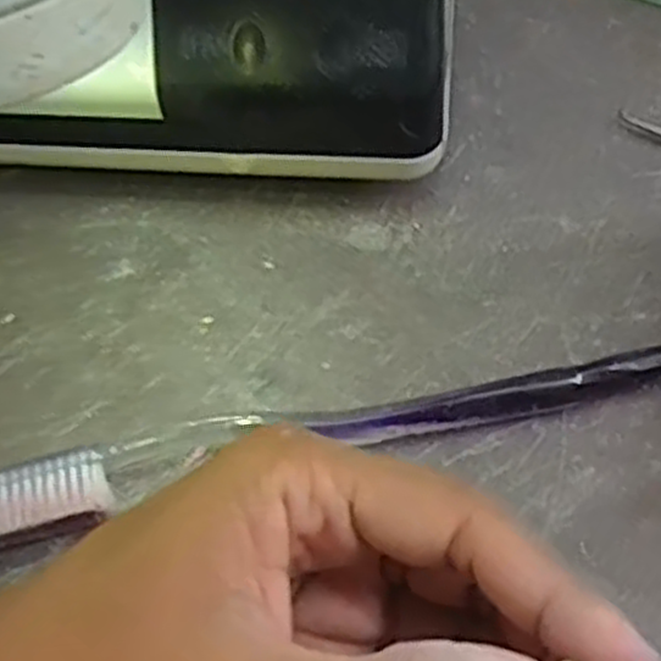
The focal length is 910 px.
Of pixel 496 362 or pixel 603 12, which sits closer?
pixel 496 362

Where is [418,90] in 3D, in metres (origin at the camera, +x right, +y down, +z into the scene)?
(0.023, -0.061, 0.230)

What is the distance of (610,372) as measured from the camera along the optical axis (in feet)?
0.764

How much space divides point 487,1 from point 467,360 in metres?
0.133

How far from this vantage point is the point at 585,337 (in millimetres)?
248

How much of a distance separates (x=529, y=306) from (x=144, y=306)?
0.109 meters

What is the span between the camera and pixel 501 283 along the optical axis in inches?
10.12

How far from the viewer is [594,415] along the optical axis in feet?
0.786

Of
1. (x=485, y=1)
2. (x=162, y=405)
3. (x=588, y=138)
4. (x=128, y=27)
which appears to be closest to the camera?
(x=128, y=27)

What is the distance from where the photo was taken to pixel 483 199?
0.271 meters

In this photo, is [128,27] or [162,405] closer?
[128,27]

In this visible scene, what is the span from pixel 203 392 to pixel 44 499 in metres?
0.048

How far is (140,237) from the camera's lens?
272 millimetres

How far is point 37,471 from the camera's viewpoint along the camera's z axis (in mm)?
231

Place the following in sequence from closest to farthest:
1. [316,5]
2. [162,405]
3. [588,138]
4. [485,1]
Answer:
[316,5] → [162,405] → [588,138] → [485,1]

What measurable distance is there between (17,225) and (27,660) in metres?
0.154

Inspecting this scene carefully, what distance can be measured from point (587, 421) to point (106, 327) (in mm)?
135

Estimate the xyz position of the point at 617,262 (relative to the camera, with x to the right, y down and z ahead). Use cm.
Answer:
(8.2, -1.9, 25.8)

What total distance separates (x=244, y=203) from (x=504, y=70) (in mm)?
95

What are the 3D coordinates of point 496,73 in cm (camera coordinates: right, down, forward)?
(5.4, -8.3, 29.0)

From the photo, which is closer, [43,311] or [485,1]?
[43,311]

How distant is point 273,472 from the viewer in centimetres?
17.8

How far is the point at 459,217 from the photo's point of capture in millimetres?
268
